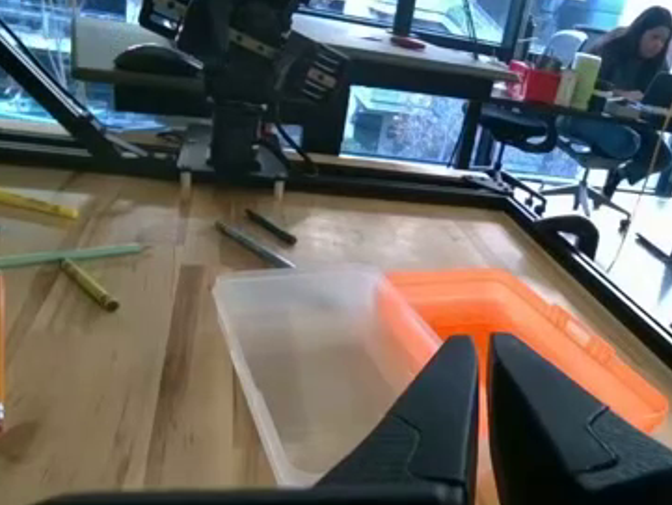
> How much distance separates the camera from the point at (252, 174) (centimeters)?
72.2
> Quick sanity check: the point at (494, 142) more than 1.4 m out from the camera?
Yes
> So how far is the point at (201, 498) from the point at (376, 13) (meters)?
3.304
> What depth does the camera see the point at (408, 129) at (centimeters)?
282.0
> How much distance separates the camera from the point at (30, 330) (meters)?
0.423
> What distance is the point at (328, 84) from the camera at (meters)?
0.600
